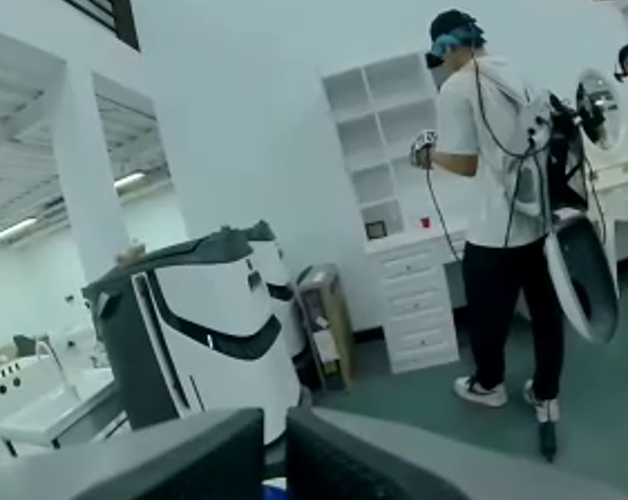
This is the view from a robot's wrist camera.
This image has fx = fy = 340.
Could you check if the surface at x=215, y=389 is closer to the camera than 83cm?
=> No.
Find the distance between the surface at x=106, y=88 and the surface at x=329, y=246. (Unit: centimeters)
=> I'd say 198.7cm.
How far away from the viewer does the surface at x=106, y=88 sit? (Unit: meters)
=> Approximately 1.995m.
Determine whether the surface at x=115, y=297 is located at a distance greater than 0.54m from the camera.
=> Yes.
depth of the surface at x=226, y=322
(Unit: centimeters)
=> It's roughly 116.0cm from the lens.
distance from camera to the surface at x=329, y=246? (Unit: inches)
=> Close to 93.1in.
